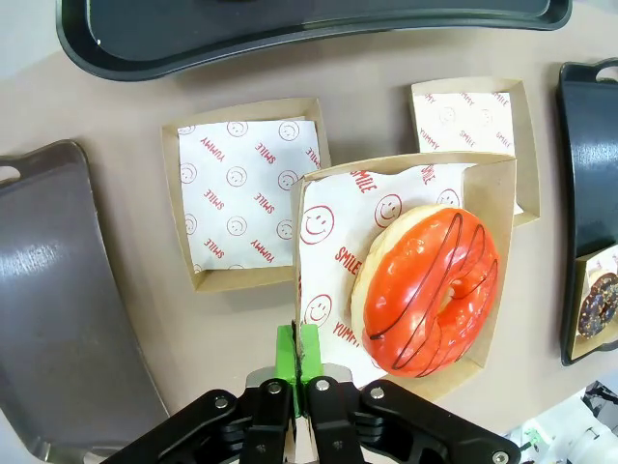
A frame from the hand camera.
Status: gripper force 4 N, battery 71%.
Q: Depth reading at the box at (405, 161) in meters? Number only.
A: 0.150
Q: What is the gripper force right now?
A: 4 N
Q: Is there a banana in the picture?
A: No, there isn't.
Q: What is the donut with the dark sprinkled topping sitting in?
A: A small box on a dark tray
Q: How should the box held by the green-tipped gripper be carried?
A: Keep it level and grip its side gently so the contents don't slide out and the cardboard isn't crushed.
